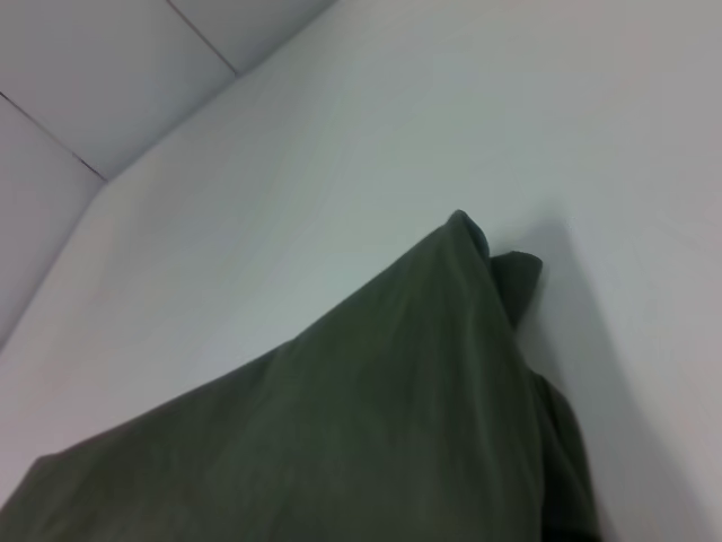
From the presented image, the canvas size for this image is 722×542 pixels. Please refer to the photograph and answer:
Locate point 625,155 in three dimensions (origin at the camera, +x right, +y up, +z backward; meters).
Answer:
(0.131, 0.060, -0.349)

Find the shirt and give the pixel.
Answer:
[372, 419]

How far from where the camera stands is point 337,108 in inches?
26.96

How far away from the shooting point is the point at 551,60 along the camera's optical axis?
1.514 feet

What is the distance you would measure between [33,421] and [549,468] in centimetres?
63.5

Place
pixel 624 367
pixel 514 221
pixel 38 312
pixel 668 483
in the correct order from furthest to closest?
1. pixel 38 312
2. pixel 514 221
3. pixel 624 367
4. pixel 668 483

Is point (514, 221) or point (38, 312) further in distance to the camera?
point (38, 312)

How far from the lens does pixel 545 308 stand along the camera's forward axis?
31.8 centimetres

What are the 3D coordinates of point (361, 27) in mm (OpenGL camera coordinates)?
(-7, 288, -803)

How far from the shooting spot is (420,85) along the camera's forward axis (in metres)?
0.582

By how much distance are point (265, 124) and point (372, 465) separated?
619 millimetres

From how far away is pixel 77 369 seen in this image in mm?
730

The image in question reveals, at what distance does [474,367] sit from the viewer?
0.278m

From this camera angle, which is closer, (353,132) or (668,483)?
(668,483)

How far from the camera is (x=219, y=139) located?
92.9cm

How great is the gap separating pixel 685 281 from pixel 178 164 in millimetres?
844

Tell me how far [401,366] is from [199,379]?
0.254 metres

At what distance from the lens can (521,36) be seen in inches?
20.19
